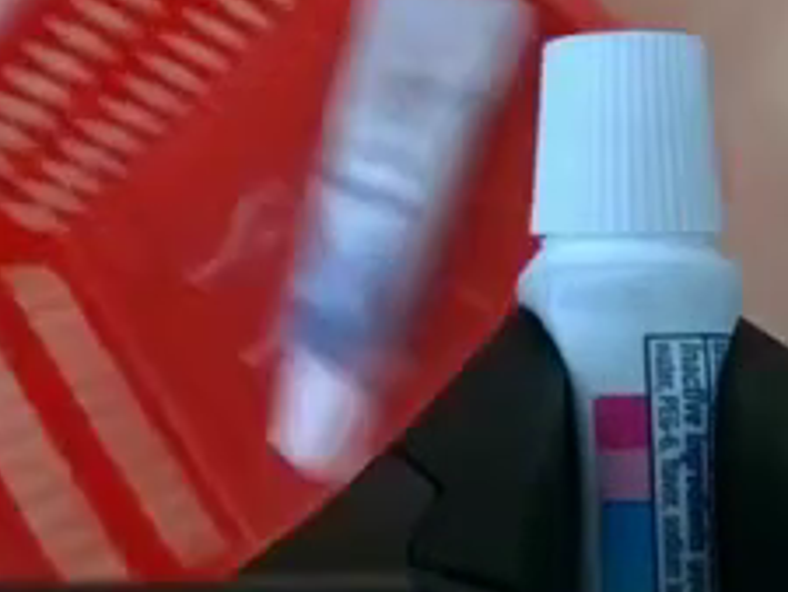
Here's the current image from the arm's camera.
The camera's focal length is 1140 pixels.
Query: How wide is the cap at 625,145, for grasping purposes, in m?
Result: 0.016 m
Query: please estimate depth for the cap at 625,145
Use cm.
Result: 10.0 cm
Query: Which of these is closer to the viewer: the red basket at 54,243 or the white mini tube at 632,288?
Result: the white mini tube
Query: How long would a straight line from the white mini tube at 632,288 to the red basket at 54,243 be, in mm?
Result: 207 mm
